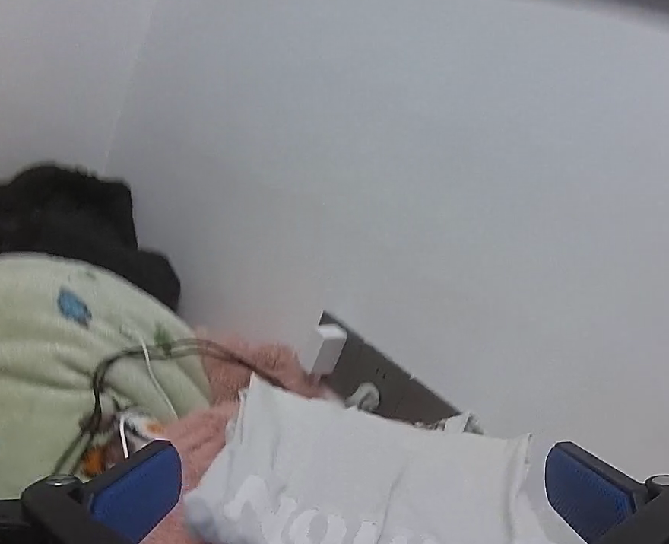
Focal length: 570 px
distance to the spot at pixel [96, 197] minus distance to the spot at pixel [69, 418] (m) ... 0.70
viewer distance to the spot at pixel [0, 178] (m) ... 1.26
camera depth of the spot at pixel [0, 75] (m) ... 1.17
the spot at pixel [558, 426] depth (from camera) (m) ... 0.55
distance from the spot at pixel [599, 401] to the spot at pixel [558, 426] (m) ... 0.06
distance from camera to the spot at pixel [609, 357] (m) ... 0.52
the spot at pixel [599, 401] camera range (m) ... 0.52
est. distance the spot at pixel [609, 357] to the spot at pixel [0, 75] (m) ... 1.42
